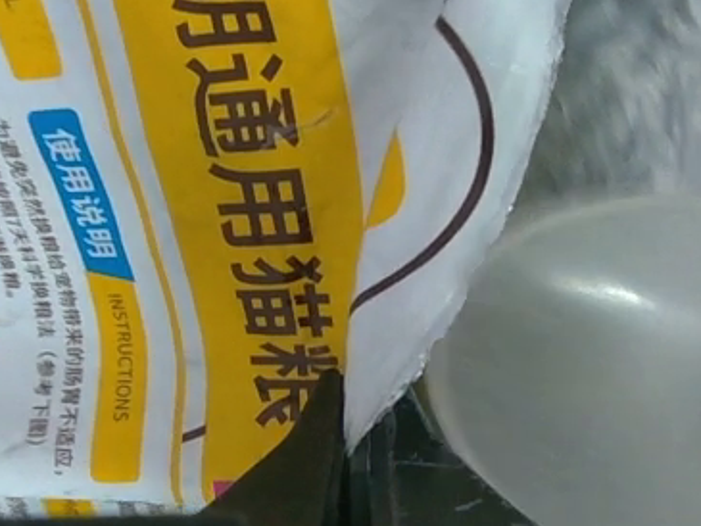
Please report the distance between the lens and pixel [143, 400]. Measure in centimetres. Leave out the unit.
16.8
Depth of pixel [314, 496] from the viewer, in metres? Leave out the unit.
0.087
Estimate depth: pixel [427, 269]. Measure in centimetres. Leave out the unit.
11.5
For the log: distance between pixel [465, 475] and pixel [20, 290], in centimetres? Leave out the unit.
11.0
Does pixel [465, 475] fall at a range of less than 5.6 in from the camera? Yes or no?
Yes.
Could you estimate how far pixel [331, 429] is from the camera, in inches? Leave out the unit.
4.4
